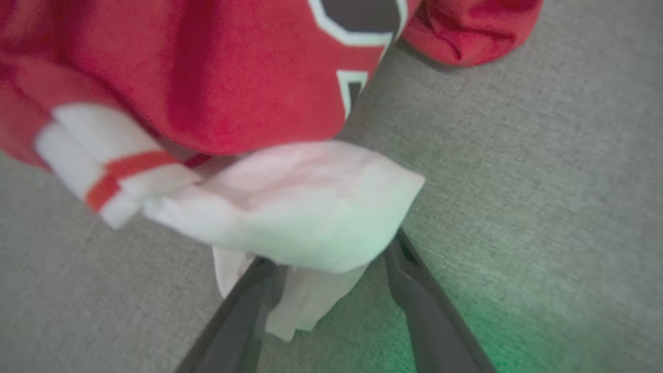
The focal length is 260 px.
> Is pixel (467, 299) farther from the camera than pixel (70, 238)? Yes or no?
No
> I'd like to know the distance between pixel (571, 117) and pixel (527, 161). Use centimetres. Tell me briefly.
Estimated: 2.8 cm.
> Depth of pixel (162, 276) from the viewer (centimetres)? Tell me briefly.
Close to 10.5 cm.
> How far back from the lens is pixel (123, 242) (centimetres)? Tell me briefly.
Depth: 11.1 cm.
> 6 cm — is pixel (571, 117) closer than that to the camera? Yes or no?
No
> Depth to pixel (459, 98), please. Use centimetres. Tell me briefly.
10.6 cm.
